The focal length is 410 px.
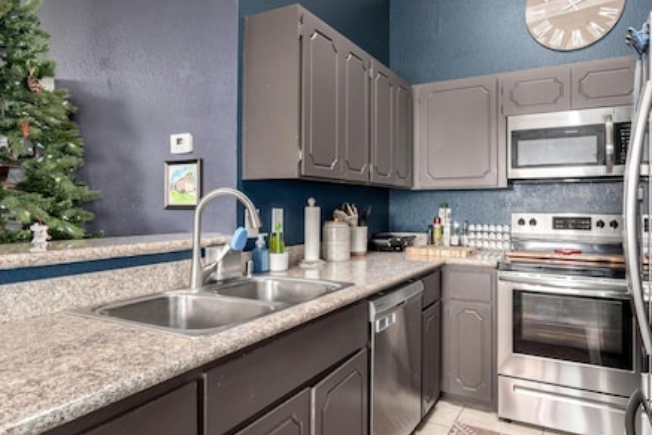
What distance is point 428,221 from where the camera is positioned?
3427 mm

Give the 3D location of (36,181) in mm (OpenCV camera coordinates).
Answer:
(-1493, -197, 2248)

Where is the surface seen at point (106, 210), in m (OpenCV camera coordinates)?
(-1.40, -0.05, 2.77)

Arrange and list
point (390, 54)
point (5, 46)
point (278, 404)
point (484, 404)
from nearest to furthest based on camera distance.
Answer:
point (278, 404), point (5, 46), point (484, 404), point (390, 54)

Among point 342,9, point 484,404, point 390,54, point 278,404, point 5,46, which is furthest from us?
point 390,54

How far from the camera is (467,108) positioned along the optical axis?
292 cm

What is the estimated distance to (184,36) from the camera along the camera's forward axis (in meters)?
2.28

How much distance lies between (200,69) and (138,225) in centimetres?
103

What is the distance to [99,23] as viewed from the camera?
271cm

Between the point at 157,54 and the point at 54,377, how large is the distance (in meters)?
2.06

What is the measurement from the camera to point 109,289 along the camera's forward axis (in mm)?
1495

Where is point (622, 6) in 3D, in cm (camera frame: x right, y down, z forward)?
(212, -151, 275)

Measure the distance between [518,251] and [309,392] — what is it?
192 centimetres

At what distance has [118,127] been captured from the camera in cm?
264

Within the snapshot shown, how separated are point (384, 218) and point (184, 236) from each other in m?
1.96

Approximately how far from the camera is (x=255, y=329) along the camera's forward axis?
1130 millimetres

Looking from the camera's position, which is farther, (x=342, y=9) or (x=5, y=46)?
(x=342, y=9)

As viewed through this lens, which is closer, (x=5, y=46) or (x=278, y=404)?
(x=278, y=404)

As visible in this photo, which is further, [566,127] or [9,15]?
[566,127]

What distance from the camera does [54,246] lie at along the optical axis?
1.51 m

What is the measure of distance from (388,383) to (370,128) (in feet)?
4.89

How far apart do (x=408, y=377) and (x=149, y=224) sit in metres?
1.70

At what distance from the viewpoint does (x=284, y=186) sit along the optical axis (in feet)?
7.83
